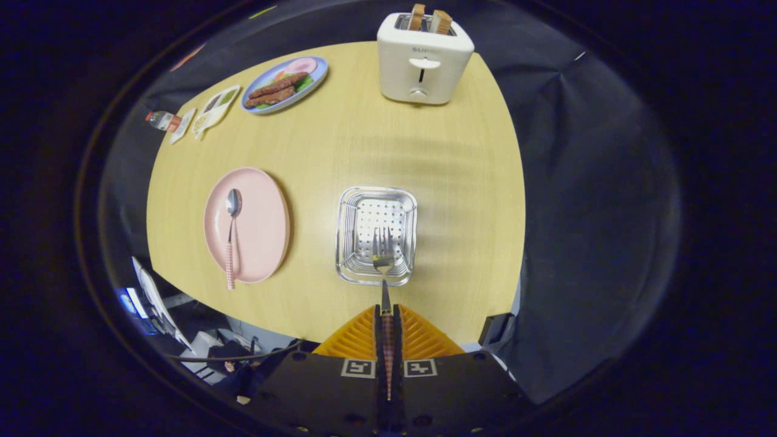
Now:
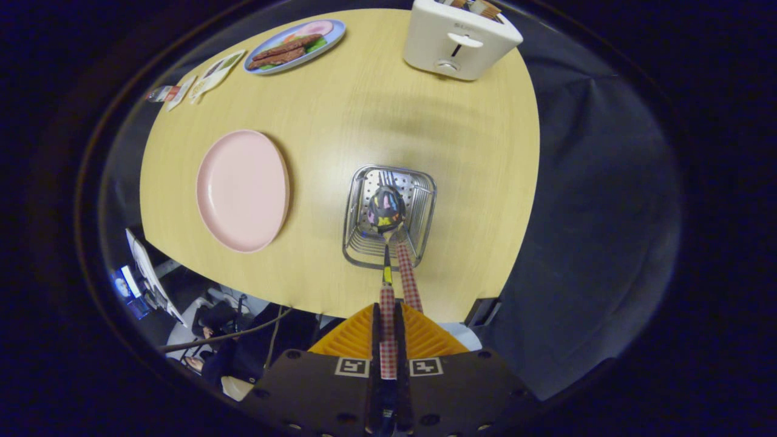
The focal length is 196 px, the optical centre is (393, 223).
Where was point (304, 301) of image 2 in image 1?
[310, 330]
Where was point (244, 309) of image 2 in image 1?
[256, 348]
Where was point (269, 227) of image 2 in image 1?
[272, 259]
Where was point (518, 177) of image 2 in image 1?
[505, 190]
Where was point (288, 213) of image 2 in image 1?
[289, 246]
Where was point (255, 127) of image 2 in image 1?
[256, 165]
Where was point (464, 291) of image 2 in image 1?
[472, 309]
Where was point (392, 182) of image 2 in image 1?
[383, 209]
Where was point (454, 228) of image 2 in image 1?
[450, 248]
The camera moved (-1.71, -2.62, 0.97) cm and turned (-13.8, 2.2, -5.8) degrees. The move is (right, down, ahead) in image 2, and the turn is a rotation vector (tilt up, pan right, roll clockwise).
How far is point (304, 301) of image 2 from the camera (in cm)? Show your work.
In image 1: (310, 330)
Lens distortion: too large to triangulate
Depth by eye ≈ 29.7 cm
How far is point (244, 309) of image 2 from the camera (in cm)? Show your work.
In image 1: (256, 348)
Lens distortion: too large to triangulate
Depth by eye ≈ 121.0 cm
